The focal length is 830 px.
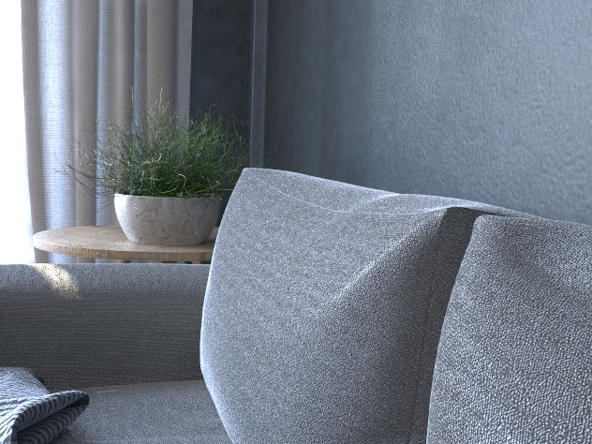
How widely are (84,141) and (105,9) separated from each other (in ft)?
1.33

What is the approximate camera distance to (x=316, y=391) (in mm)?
791

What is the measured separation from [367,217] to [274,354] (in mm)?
174

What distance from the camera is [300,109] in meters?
2.29

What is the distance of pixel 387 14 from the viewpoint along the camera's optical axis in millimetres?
1654

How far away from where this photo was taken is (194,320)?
152 centimetres

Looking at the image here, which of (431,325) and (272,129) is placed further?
(272,129)

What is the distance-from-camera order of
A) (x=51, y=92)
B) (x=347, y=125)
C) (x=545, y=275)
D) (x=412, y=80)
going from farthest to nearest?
(x=51, y=92) > (x=347, y=125) > (x=412, y=80) > (x=545, y=275)

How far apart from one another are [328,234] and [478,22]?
0.54m

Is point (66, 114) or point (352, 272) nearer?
point (352, 272)

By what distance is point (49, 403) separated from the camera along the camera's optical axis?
100 centimetres

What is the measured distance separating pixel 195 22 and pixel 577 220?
2.06 metres

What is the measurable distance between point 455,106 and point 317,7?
90cm

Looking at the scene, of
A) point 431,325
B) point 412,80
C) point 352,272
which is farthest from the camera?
point 412,80

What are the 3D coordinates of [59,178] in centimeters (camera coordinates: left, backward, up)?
(71, -260, 13)

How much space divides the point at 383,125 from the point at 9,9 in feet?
4.44

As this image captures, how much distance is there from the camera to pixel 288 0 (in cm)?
243

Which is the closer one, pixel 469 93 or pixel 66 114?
pixel 469 93

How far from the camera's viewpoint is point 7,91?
250 centimetres

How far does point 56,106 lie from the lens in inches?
101

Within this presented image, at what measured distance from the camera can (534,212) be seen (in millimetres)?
1103

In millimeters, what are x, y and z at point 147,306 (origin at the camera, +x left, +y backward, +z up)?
(264, -1512, -152)

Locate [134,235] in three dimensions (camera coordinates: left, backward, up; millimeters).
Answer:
(355, -1875, -31)
